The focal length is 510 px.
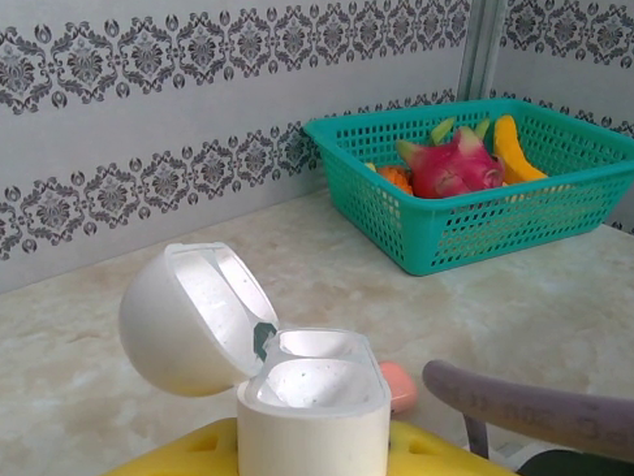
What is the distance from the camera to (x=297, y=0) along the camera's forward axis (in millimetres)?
587

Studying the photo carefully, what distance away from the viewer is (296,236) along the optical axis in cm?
61.1

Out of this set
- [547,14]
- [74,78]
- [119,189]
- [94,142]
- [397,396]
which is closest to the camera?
[397,396]

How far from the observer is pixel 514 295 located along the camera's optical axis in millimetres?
515

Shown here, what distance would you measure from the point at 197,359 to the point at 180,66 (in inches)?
20.45

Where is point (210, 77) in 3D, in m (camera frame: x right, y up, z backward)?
(-0.114, 0.172, -0.555)

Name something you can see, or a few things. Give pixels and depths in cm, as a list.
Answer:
- white charging case [311, 437]: 6.0 cm

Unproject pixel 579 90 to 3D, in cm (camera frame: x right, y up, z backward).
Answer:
(36.1, 20.2, -71.4)

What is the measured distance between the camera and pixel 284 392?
0.072 metres

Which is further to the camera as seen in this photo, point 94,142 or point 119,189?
point 119,189

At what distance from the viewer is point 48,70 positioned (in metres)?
0.454

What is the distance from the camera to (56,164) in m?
0.488

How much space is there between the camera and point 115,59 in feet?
1.596

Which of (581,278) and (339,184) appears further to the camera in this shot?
(339,184)

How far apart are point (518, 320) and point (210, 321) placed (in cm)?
47.0

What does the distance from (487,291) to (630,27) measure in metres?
0.401

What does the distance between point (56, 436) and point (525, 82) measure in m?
0.746

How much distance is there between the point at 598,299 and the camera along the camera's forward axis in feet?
1.676
